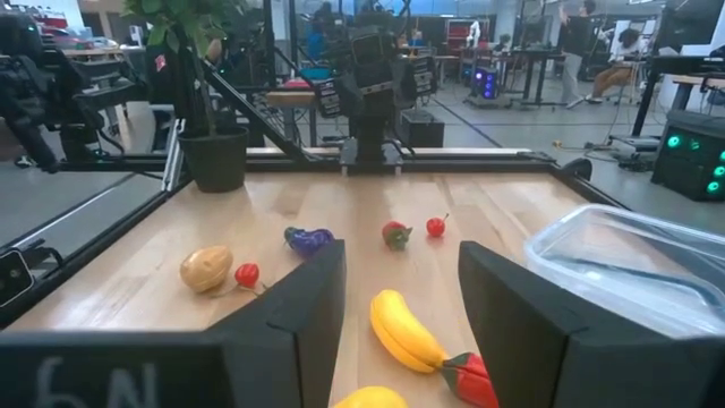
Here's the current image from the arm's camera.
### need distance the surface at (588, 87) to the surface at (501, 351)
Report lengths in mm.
5577 mm

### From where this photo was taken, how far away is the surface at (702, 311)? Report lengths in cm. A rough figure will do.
I'd estimate 35 cm.

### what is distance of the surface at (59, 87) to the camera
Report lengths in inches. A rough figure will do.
It's roughly 27 in from the lens.

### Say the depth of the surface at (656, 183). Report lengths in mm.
Maybe 3233 mm.

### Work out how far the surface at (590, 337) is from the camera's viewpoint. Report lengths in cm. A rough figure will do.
Estimated at 6 cm.

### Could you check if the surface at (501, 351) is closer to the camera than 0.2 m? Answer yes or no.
Yes

